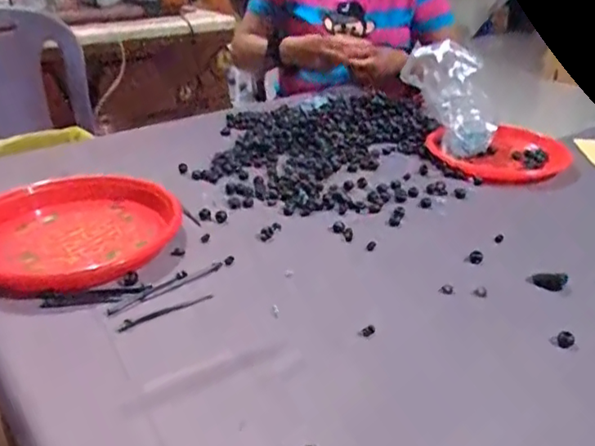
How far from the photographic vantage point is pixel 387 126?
3.541 feet

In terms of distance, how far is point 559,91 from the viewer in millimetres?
2253

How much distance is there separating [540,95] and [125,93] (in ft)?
5.827

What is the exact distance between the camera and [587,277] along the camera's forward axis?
669 millimetres

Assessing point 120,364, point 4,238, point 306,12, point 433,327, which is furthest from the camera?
point 306,12

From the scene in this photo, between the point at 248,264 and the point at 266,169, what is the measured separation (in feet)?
0.975

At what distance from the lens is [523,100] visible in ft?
7.400

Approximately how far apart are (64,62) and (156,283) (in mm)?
1603

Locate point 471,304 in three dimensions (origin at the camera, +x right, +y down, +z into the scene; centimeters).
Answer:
(19.1, 8.9, 64.2)

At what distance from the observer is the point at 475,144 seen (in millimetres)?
984

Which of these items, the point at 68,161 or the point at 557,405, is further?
the point at 68,161

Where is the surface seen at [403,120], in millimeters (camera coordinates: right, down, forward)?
(195, -189, 1081)

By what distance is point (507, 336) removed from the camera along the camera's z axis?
0.642 m

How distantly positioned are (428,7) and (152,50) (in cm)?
157.8

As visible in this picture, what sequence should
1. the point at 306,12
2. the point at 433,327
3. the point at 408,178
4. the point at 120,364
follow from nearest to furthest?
the point at 120,364 → the point at 433,327 → the point at 408,178 → the point at 306,12

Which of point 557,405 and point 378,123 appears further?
point 378,123

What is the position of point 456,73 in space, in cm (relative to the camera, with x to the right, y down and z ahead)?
(28.3, -26.7, 104.4)

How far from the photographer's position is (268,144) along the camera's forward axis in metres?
1.034

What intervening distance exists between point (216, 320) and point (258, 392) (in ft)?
0.329

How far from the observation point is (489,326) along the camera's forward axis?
642 millimetres

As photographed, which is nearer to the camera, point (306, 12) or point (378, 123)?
point (378, 123)

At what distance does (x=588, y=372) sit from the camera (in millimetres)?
635

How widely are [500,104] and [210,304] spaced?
1918 millimetres
